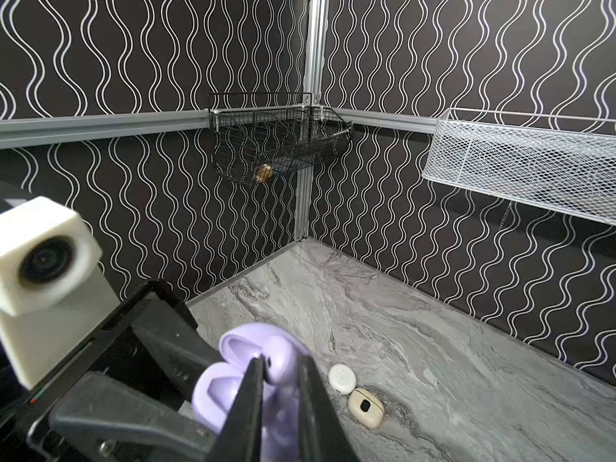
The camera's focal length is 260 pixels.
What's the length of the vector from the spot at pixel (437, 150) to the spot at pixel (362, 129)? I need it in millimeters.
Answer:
Approximately 267 millimeters.
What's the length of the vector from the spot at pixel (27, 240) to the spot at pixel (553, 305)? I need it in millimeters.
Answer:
Approximately 820 millimeters.
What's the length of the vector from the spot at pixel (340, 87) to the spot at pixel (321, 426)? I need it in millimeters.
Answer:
Approximately 793 millimeters.
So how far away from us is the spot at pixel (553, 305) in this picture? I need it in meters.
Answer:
Approximately 0.608 meters.
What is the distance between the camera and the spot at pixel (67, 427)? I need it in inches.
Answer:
Approximately 3.8 inches.
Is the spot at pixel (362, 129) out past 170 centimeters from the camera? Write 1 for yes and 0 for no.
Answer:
0
